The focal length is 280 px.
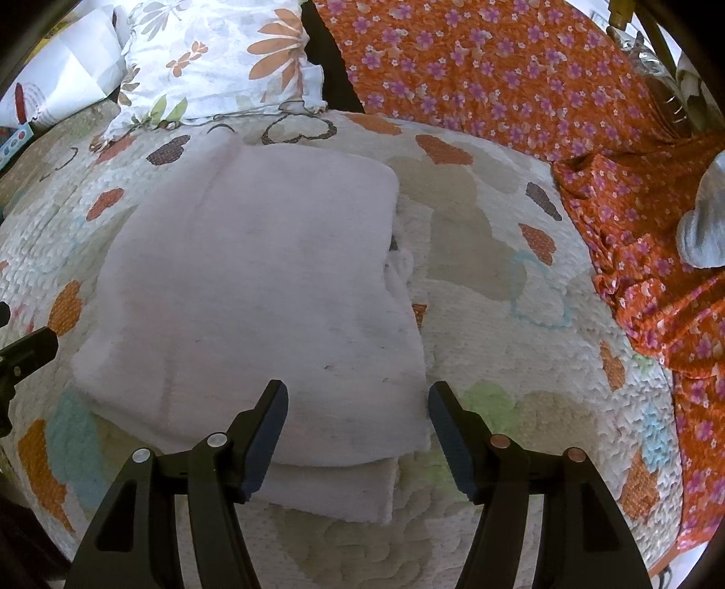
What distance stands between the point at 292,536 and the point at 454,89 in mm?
600

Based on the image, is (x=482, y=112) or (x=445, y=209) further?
(x=482, y=112)

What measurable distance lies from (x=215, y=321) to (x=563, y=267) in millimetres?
355

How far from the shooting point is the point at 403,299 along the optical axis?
0.505 feet

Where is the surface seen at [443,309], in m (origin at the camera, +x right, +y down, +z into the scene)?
(0.066, -0.002, 0.208)

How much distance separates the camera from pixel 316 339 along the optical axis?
0.14 metres

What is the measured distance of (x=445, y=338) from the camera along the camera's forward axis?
0.639 ft

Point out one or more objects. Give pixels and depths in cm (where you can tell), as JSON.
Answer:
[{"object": "orange flowered cloth", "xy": [521, 68]}, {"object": "pale pink folded garment", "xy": [254, 295], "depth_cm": 14.3}, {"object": "heart-patterned quilt", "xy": [476, 254], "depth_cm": 24.8}]

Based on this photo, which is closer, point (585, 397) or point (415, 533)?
point (415, 533)

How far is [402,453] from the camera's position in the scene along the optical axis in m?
0.12

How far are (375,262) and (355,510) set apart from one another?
136 mm

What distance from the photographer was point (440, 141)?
1.168 feet

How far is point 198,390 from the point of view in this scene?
0.11 m

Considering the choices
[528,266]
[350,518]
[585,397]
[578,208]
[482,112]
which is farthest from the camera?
[482,112]

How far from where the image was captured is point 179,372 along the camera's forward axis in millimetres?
114

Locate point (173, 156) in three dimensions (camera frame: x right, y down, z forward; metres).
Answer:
(-0.252, -0.211, 0.273)

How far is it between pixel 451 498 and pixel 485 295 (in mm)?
164

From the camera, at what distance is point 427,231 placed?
25.1 cm
